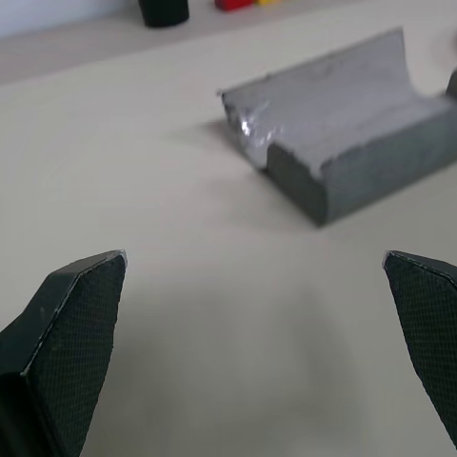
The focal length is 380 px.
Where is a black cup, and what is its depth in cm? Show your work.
Position in the image: (160, 13)
Edges: (142, 13), (188, 13)
Size in pixels = 188 - 142 = 46 px
Real size ≈ 6.0 cm
Depth = focal length · real size / size in pixels = 380 · 6.0 / 46 = 49.6 cm
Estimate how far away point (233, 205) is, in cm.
21.6
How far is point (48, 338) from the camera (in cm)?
6.1
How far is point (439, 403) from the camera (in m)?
0.078
